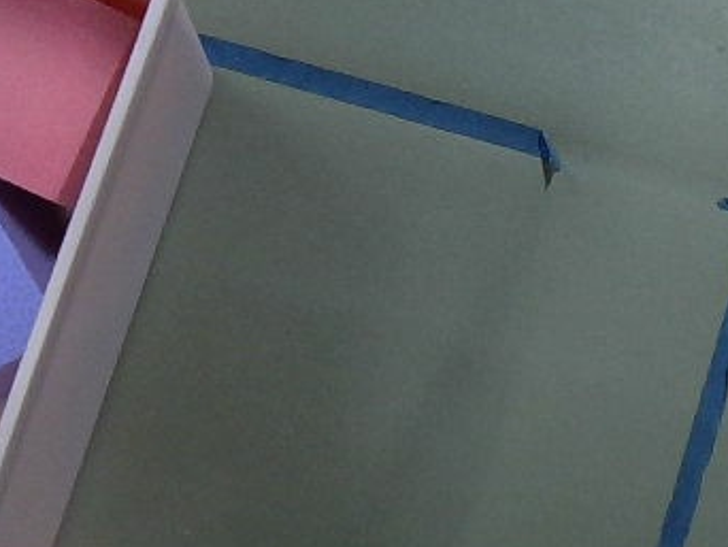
How far away from the viewer does pixel <660, 416> sit?
(1) 175 mm (2) 357 mm
(2)

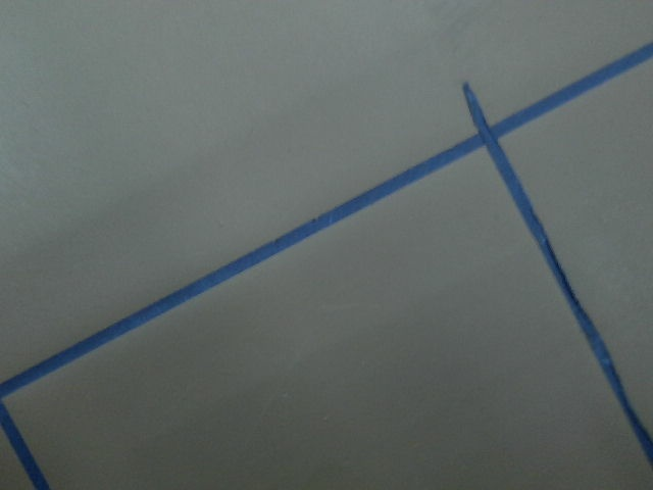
How far away from the viewer does pixel <327, 82> sit?
(1) 46 mm (2) 172 mm (3) 332 mm (4) 89 mm
(3)

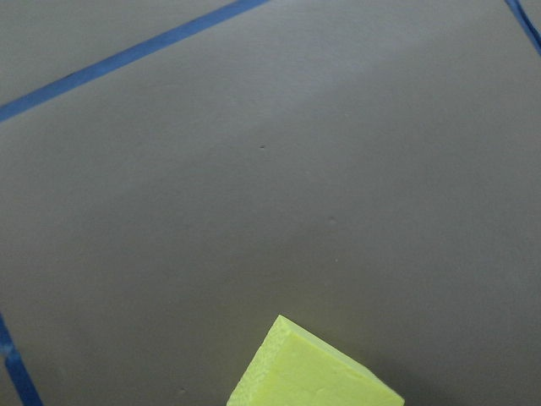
How far away from the viewer does pixel <314, 60> sit?
(1) 268 mm (2) 122 mm
(1)

